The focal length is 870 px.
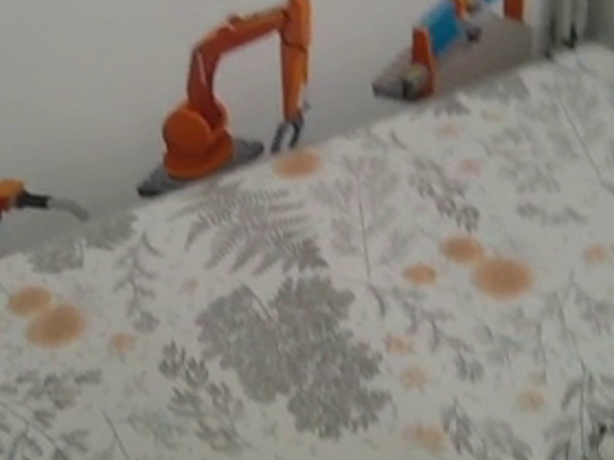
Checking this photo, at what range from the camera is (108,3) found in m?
0.684

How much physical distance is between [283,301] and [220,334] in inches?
1.95

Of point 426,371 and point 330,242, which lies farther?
point 330,242

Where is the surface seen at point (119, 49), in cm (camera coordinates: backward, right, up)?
(-70.8, -15.4, 14.9)

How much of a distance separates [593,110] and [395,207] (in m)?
0.210

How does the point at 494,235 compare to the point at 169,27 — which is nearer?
the point at 494,235

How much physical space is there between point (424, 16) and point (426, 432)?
1.539 ft

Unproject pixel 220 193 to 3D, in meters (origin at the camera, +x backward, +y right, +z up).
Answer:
(-0.704, -0.070, 0.030)

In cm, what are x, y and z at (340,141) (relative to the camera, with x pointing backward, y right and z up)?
(-74.7, 2.9, 7.7)

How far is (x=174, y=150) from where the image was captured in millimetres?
781

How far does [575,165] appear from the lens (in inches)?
26.54

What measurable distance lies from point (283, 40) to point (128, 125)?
158mm

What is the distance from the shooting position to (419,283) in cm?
58.9

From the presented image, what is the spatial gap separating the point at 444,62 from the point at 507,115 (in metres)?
0.144

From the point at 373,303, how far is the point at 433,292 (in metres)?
0.040

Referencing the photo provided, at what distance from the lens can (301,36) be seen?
77.8 cm

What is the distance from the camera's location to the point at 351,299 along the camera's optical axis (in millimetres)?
585

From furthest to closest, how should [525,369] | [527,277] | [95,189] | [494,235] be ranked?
[95,189]
[494,235]
[527,277]
[525,369]

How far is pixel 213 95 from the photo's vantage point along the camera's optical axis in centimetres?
77.0

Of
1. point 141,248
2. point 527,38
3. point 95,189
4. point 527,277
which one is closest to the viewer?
point 527,277

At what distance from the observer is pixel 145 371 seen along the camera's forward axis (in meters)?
0.553

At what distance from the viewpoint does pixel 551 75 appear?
0.793 meters

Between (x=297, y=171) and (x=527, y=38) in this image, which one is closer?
(x=297, y=171)
